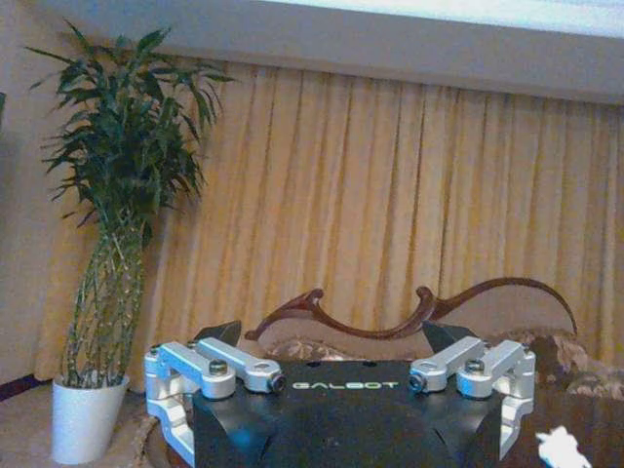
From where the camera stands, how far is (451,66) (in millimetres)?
2291

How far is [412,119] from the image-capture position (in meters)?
2.602

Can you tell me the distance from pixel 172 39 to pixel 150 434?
7.383ft

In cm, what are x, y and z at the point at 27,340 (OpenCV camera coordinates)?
(-182.7, 65.0, 243.2)

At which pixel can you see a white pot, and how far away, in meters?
(83, 418), 1.733 meters

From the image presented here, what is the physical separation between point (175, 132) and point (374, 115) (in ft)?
4.354

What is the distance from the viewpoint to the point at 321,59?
241.4 cm

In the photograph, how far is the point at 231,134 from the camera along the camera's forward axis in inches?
103.24

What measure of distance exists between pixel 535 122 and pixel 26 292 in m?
3.522

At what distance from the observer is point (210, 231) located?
8.456 ft

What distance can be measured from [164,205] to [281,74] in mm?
1293

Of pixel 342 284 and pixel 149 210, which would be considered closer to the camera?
pixel 149 210

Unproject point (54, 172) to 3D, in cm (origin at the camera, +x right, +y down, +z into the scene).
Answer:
(-166.9, -43.2, 244.9)

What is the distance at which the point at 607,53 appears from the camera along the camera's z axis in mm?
1937

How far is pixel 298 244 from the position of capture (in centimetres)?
254.5

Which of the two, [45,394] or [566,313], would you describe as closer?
[566,313]

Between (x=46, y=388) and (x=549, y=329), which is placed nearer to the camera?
(x=549, y=329)

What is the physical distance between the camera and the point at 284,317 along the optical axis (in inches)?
77.88
